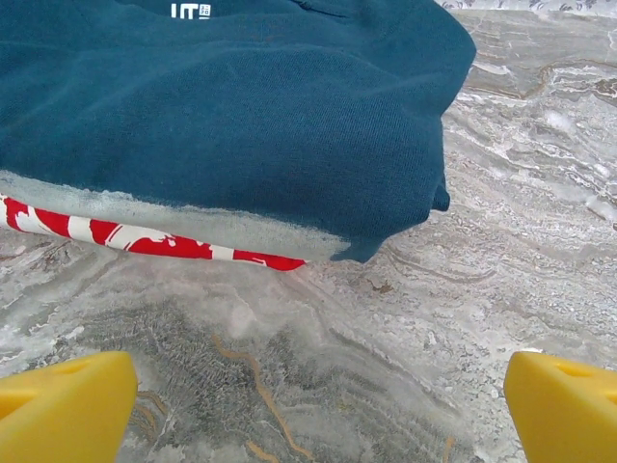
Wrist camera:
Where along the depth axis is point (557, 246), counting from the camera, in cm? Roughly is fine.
Somewhere near 19 cm.
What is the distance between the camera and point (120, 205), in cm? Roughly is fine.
It's about 15 cm away.
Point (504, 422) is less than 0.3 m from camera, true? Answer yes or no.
Yes
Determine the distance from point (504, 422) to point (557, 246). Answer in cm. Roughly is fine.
The distance is about 9 cm.
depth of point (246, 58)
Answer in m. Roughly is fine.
I'd say 0.14 m.
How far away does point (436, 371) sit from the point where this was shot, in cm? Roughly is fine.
15 cm.
